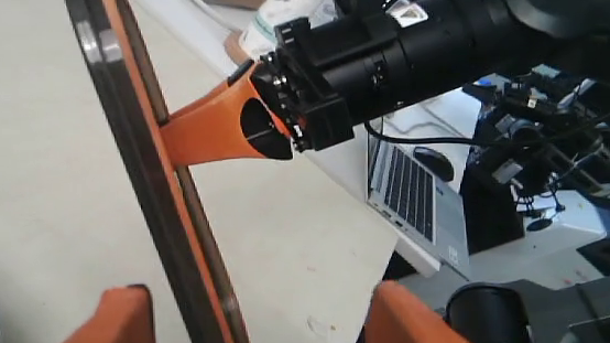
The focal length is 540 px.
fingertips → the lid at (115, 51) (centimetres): 8
